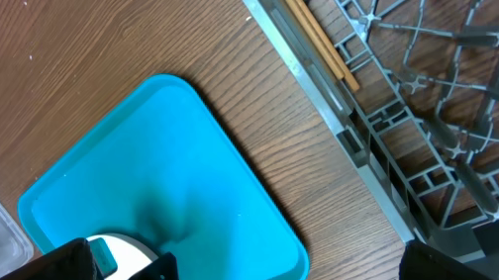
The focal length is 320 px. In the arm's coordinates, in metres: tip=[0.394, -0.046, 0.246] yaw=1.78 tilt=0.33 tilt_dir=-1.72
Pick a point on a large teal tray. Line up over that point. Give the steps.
Large teal tray: at (152, 181)
Going straight down, the gripper lands at: (325, 100)
Error right in the image: about -0.213 m
Error up in the image: about -0.123 m
Image right, in the arm's axes = (cos(yaw), sin(yaw)) = (cos(1.78), sin(1.78)) = (-0.208, 0.978)
Image up, in the arm's axes = (-sin(yaw), cos(yaw)) = (-0.978, -0.208)
Move = error right * image right + error up * image up = -0.213 * (-0.208, 0.978) + (-0.123) * (-0.978, -0.208) = (0.165, -0.183) m
Goal = tip + move = (0.394, -0.046) + (0.165, -0.183) = (0.559, -0.229) m
Length of the move = sqrt(0.165^2 + (-0.183)^2) = 0.246 m
Already lined up (within 0.02 m)? 0.246 >= 0.02, so no
